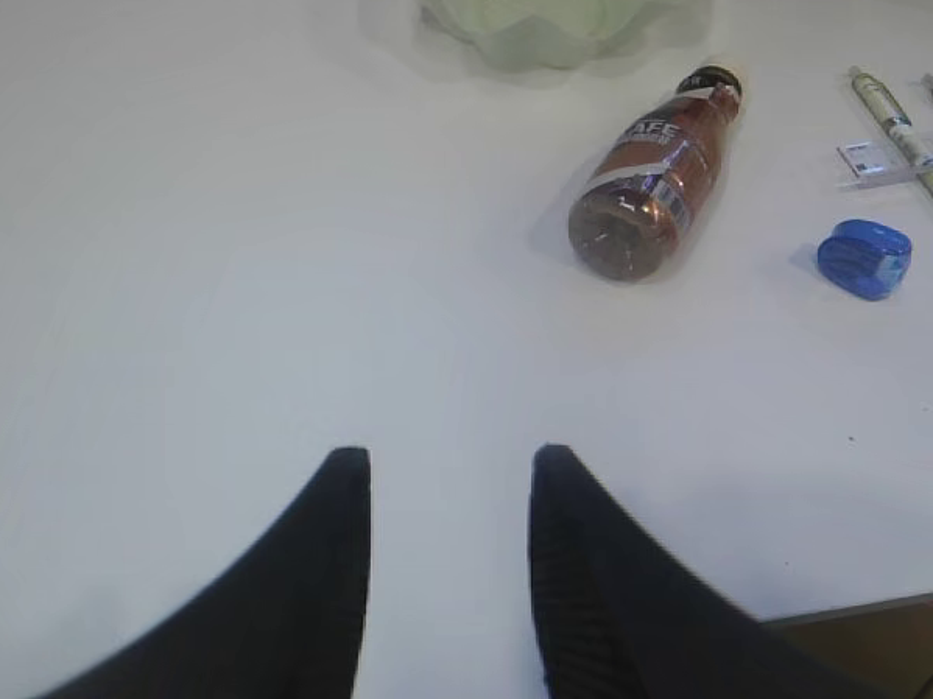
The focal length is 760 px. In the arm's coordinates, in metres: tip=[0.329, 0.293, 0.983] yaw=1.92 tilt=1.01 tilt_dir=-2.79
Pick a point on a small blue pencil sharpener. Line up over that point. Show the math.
Small blue pencil sharpener: pixel (865, 259)
Spot straight below the gripper: below the picture
Gap right in the picture ≈ 0.211 m
Gap up in the picture ≈ 0.204 m
Picture right, in the arm's axes = (cos(yaw), sin(yaw)) = (cos(1.92), sin(1.92)) = (-0.342, 0.940)
Picture up, in the arm's axes = (-sin(yaw), cos(yaw)) = (-0.940, -0.342)
Move = gap right × picture right + gap up × picture up = 0.211 × (-0.342, 0.940) + 0.204 × (-0.940, -0.342) = (-0.264, 0.129) m
Goal = tip + move = (0.329, 0.293) + (-0.264, 0.129) = (0.065, 0.422) m
Length of the move = √((-0.264)² + 0.129²) = 0.294 m
Lined up before moving (within 0.02 m)? 0.294 ≥ 0.02, so no
